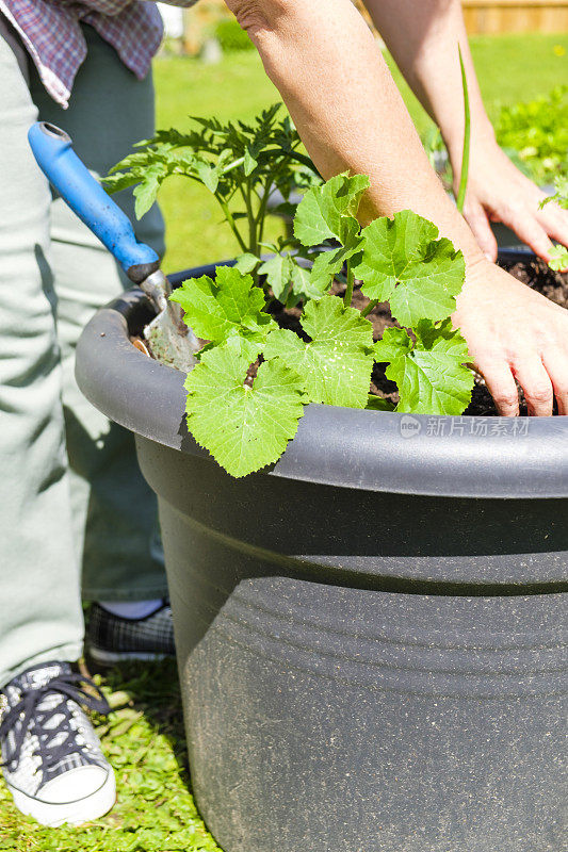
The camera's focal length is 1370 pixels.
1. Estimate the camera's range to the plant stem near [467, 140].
It's 1.36 meters away.
